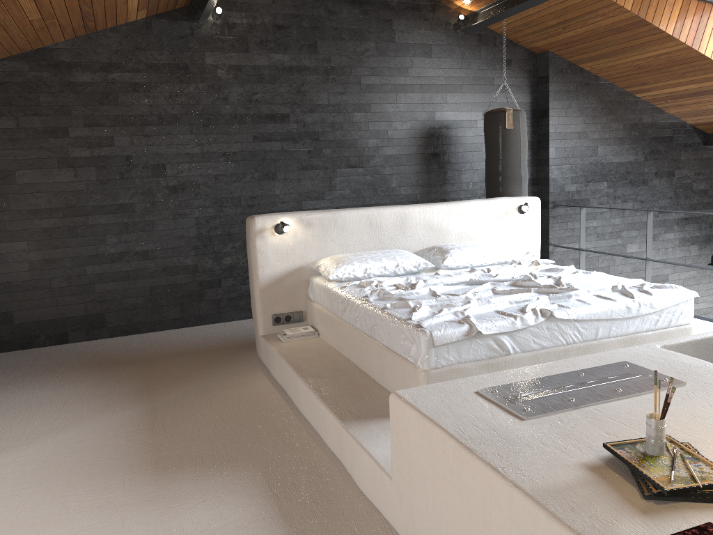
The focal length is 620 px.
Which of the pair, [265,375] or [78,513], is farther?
[265,375]

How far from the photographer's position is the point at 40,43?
5067 mm

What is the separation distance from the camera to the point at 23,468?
315 cm

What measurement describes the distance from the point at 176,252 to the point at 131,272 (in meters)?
0.44

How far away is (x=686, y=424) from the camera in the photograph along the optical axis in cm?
195

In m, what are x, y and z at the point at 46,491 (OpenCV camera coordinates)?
(-1.45, 1.06, 2.90)

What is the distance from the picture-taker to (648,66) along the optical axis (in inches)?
256

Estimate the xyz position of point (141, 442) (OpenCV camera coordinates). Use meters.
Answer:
(-1.18, 0.97, 3.39)

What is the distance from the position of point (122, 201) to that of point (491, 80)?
4127mm

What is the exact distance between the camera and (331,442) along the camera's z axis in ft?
10.4

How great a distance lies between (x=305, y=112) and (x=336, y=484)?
4165 mm

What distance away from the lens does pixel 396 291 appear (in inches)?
151

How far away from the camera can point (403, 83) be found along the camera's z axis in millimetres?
6485

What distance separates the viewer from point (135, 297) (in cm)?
573

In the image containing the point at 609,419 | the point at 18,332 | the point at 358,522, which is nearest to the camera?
the point at 609,419

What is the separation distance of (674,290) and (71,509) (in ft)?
11.1

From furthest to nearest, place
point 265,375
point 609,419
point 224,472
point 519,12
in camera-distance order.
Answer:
point 519,12 → point 265,375 → point 224,472 → point 609,419

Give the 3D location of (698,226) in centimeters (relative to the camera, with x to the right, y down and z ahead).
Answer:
(443, -51, 801)

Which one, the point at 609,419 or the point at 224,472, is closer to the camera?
the point at 609,419

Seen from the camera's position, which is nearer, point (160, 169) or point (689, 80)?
point (160, 169)

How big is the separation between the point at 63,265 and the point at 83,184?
74 cm

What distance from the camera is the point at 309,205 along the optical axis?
6.26 m

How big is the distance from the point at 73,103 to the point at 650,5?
5.21 meters
